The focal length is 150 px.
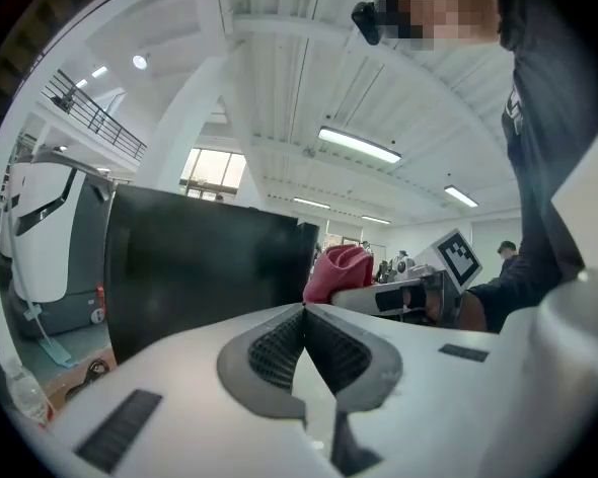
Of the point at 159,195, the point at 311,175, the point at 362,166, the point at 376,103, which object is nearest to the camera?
the point at 159,195

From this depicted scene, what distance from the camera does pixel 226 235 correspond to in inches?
8.77

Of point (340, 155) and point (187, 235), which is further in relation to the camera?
point (340, 155)

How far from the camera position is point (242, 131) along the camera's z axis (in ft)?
6.349

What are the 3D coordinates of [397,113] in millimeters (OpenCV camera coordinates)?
(1215, -1521, 1339)

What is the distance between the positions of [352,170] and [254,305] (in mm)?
2984

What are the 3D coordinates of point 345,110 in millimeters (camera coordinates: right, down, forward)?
(588, -1633, 1548)

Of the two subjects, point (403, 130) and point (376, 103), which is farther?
point (403, 130)

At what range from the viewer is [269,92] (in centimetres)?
144.3

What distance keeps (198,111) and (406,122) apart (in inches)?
90.37

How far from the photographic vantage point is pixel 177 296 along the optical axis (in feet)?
0.725

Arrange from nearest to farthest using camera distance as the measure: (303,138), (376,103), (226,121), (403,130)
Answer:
(376,103)
(403,130)
(303,138)
(226,121)

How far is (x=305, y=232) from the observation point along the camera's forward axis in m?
0.242

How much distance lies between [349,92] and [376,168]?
5.707 feet

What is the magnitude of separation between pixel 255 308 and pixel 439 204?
15.273 feet

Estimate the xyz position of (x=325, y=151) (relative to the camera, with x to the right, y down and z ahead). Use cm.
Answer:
(49.2, -160.9, 254.5)

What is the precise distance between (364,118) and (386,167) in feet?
4.232

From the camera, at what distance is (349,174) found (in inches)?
124.74

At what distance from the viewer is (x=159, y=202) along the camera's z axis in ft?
0.636

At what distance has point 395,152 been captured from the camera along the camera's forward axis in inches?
67.72

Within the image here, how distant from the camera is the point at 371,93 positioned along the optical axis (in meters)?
1.191

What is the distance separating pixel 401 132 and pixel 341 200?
288.3 centimetres

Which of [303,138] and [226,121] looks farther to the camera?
[226,121]
